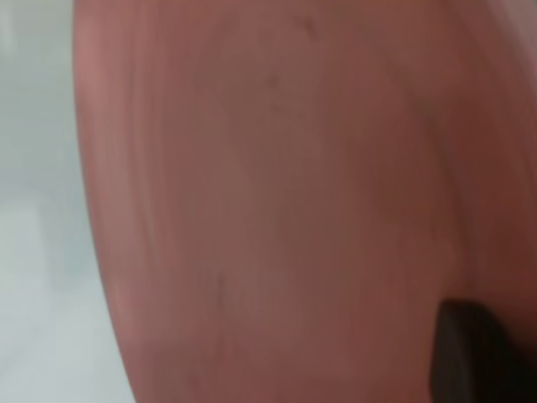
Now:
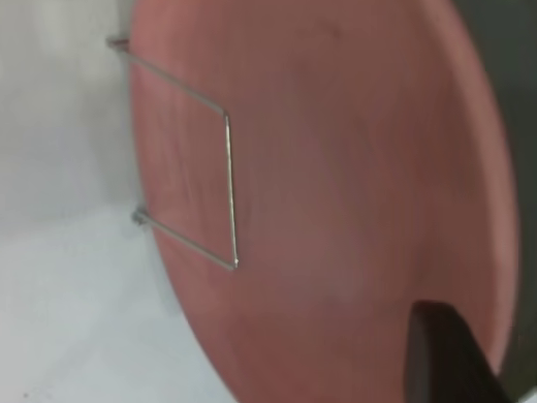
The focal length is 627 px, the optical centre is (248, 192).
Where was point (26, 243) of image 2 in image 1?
[19, 189]
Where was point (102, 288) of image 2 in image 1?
[83, 234]
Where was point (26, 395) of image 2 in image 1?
[15, 322]
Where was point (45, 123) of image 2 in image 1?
[39, 88]
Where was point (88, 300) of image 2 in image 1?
[70, 243]
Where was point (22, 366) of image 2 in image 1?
[12, 296]
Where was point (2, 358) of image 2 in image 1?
out of view
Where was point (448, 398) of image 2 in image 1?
on the gripper
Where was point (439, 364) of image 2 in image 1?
on the gripper
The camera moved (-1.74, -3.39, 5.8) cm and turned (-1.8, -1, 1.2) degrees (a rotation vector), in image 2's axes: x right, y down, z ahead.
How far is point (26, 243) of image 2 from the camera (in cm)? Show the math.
Same point in image 1: (19, 189)
Lens distortion: small
With the camera's turn undone = (19, 189) rotated by (1.8, 1, -1.2) degrees = (31, 174)
Shift in y = 174 - 243 = -69 px
Pixels from centre = 174 - 192 = -18 px
Depth = (focal length · move down - pixels from centre · move ahead) / shift = (627 · (-3.39) - (-18) · 5.8) / (-69) = (-2125.53 - (-104.4)) / (-69) = -2021.13 / (-69) = 29.3 cm
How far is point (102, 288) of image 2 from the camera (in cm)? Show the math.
Same point in image 1: (83, 234)
Lens distortion: small
With the camera's turn undone = (83, 234) rotated by (1.8, 1, -1.2) degrees = (96, 217)
Shift in y = 217 - 288 = -71 px
Pixels from centre = 217 - 192 = 25 px
Depth = (focal length · move down - pixels from centre · move ahead) / shift = (627 · (-3.39) - 25 · 5.8) / (-71) = (-2125.53 - 145) / (-71) = -2270.53 / (-71) = 32.0 cm
